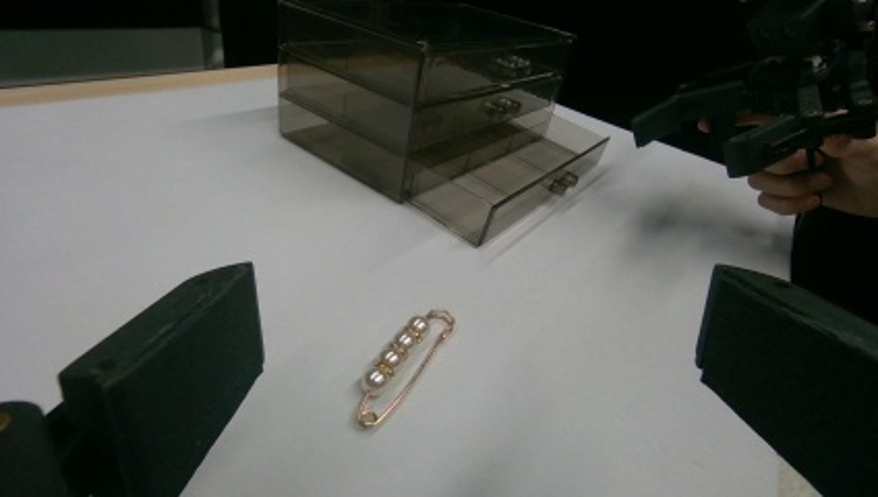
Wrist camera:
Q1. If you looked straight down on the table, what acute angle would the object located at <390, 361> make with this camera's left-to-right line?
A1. 62°.

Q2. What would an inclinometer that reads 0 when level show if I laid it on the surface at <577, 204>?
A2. 0°.

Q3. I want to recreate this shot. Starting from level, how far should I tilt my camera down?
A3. 36°.

